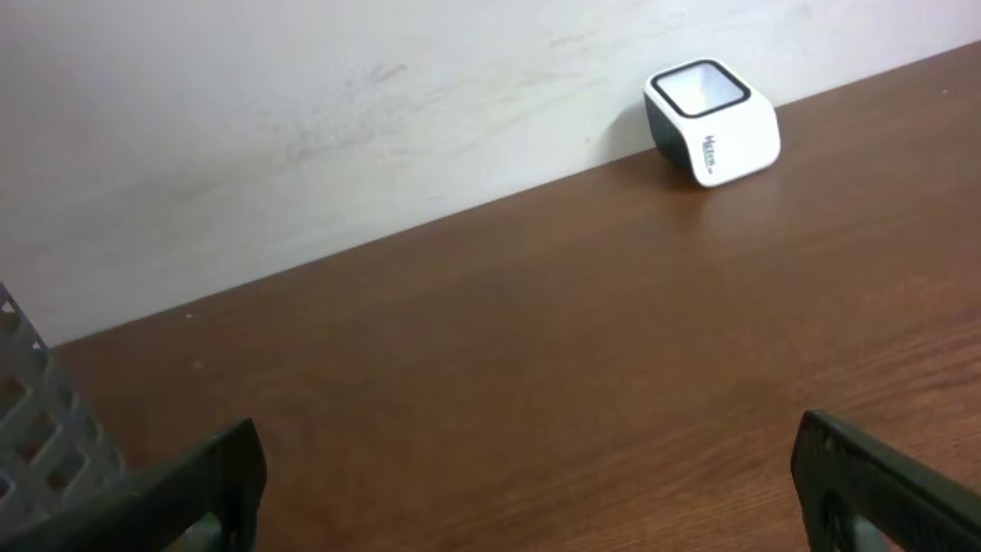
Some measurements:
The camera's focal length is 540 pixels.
For the TCP to aim directly at the grey basket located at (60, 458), the required in-plane correction is 216 mm to the left and 119 mm down.
In this image, the depth of the grey basket is roughly 244 mm.
